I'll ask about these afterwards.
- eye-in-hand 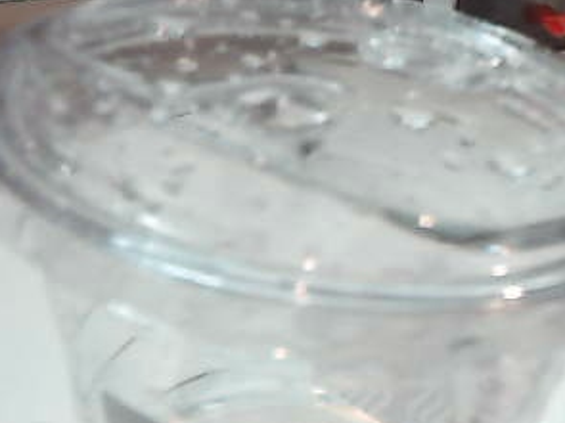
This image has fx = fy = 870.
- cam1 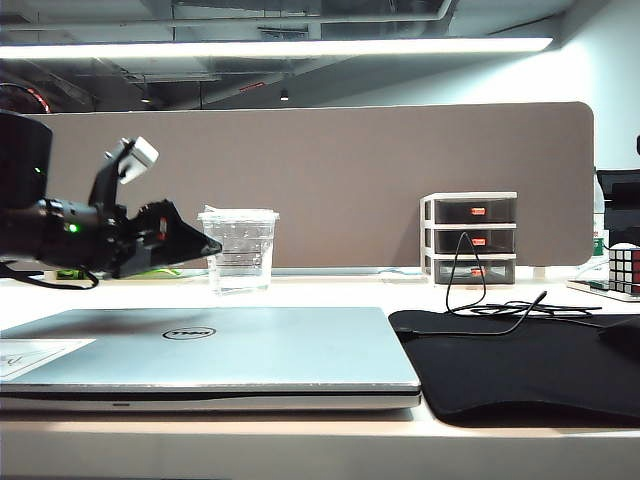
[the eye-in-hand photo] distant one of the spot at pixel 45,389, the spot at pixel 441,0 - the spot at pixel 441,0
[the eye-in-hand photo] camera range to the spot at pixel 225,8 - 136 millimetres
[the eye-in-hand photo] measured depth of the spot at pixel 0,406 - 231 millimetres
